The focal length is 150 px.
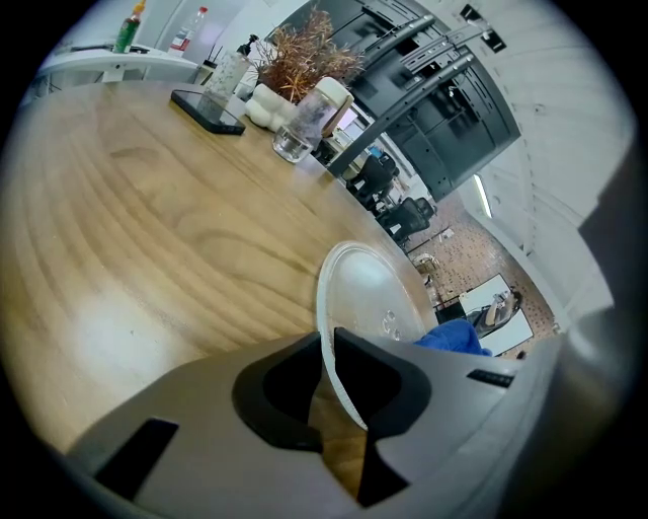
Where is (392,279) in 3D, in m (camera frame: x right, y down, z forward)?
(0.109, 0.035, 0.242)

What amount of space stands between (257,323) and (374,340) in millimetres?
73

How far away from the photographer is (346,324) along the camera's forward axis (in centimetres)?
13.6

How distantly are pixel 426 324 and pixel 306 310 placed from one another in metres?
0.372

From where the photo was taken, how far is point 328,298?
14.0cm

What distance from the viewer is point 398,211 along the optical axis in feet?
6.951

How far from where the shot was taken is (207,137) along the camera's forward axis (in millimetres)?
132

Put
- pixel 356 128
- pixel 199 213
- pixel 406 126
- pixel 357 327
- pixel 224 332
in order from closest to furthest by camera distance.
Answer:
pixel 224 332, pixel 199 213, pixel 357 327, pixel 406 126, pixel 356 128

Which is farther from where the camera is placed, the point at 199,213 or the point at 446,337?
the point at 446,337

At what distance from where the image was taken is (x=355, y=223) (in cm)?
32.3

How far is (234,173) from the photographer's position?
139 mm

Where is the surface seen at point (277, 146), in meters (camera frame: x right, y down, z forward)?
(-0.088, -0.202, 0.234)

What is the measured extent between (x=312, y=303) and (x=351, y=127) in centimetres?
291.8

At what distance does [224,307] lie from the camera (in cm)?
7.9

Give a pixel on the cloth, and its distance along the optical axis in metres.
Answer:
(455, 337), 0.181 metres

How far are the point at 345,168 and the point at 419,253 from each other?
188.23 inches

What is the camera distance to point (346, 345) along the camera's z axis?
3.42 inches

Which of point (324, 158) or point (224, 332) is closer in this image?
point (224, 332)
